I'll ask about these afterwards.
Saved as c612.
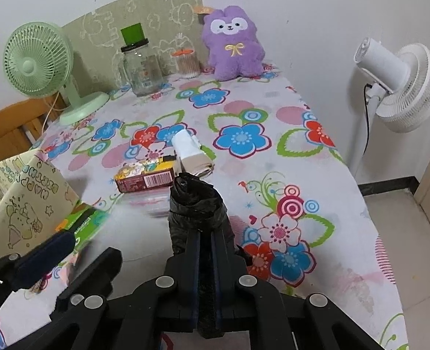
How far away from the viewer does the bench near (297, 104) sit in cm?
36.7
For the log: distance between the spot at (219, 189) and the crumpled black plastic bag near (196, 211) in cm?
12.8
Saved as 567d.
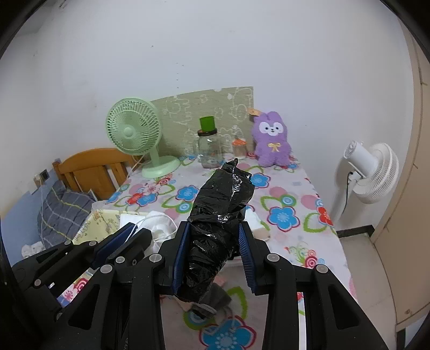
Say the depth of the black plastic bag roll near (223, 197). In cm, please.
11.6
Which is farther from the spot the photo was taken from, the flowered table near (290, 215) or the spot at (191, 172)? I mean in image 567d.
spot at (191, 172)
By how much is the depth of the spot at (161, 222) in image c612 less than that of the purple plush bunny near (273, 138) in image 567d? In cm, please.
36.5
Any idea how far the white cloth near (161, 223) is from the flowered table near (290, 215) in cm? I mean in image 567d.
31.8
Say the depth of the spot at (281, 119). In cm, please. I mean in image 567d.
57.2
